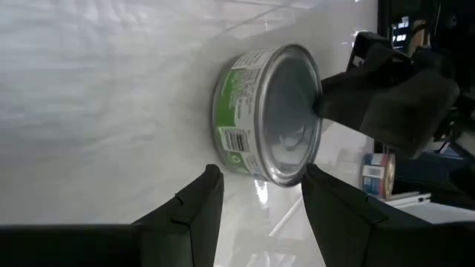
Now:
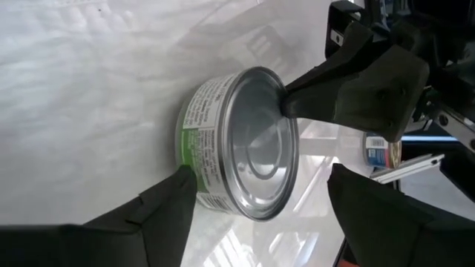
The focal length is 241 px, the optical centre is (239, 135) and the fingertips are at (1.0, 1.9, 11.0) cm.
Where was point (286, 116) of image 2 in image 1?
[317, 114]
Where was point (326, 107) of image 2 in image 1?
[356, 114]
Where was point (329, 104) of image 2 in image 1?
[360, 112]
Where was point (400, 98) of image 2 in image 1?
[427, 115]
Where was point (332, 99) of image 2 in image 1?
[363, 107]
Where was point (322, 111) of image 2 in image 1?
[352, 118]
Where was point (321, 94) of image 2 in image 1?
[355, 101]
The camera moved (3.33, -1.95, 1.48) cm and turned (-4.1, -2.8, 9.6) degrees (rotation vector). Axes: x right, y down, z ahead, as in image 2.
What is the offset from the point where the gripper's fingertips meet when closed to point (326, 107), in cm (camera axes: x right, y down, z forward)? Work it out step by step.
Same point in image 1: (356, 114)
Lens distortion: small
Without the rotation = (356, 114) rotated by (4.1, 2.8, -9.6) degrees = (366, 75)
Parallax in x = 366 - 326 = 40 px
Pixels from centre = 366 - 239 = 127 px
Depth = (focal length × move right - pixels from centre × move ahead) / parallax = (241 × 3.33 - 127 × 1.48) / 40 = (802.53 - 187.96) / 40 = 614.57 / 40 = 15.4 cm
Right of the camera = (x - centre x) × depth / focal length = (326 - 239) × 15.4 / 241 = 5.6 cm
Down from the camera = (y - centre y) × depth / focal length = (107 - 135) × 15.4 / 241 = -1.8 cm
From the fingertips = (right, down, depth) - fingertips = (5.6, -1.8, 15.4) - (1.0, 1.9, 11.0) = (4.6, -3.7, 4.4) cm
Between the fingers? no
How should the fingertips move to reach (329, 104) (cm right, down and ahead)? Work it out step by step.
Same point in image 1: (360, 112)
Lens distortion: small
Without the rotation = (360, 112) rotated by (4.1, 2.8, -9.6) degrees = (369, 72)
Parallax in x = 369 - 329 = 40 px
Pixels from centre = 369 - 239 = 130 px
Depth = (focal length × move right - pixels from centre × move ahead) / parallax = (241 × 3.33 - 130 × 1.48) / 40 = (802.53 - 192.4) / 40 = 610.13 / 40 = 15.3 cm
Right of the camera = (x - centre x) × depth / focal length = (329 - 239) × 15.3 / 241 = 5.7 cm
Down from the camera = (y - centre y) × depth / focal length = (104 - 135) × 15.3 / 241 = -2.0 cm
From the fingertips = (right, down, depth) - fingertips = (5.7, -2.0, 15.3) - (1.0, 1.9, 11.0) = (4.7, -3.9, 4.3) cm
Between the fingers? no
